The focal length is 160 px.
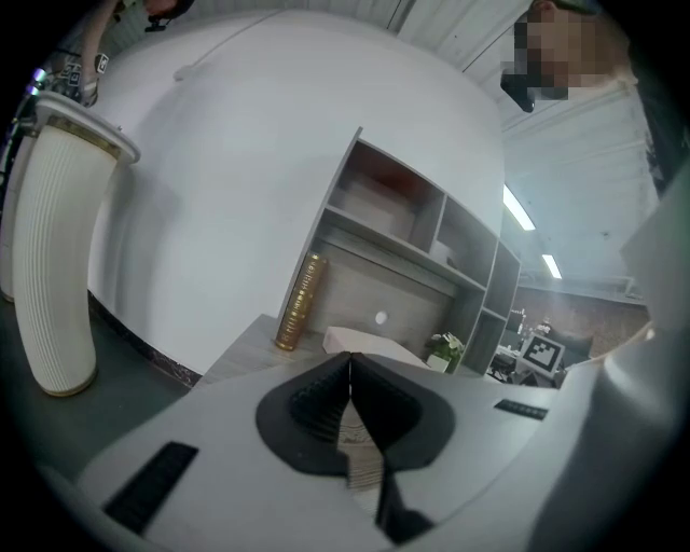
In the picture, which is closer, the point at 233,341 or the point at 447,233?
the point at 233,341

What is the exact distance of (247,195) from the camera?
430mm

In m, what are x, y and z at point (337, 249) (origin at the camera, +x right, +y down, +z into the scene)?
(-0.027, -0.078, 0.491)

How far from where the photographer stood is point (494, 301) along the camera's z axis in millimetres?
626

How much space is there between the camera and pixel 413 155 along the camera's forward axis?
53.6 cm

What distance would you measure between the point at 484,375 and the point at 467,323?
31.9 cm

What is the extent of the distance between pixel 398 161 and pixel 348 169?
0.563ft

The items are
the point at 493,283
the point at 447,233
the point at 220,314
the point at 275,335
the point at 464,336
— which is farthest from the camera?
the point at 493,283

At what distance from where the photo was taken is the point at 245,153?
0.41m

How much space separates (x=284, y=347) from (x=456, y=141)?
3.614 feet

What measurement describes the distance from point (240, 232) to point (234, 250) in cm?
5.9

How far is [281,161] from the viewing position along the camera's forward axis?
44.3 cm

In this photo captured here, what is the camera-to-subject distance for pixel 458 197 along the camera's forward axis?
595mm

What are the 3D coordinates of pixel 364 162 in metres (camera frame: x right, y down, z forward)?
(0.054, -0.337, 0.427)

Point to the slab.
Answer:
(362, 343)

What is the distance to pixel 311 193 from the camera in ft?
1.55

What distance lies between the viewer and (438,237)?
0.57m

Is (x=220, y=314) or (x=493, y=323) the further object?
(x=493, y=323)
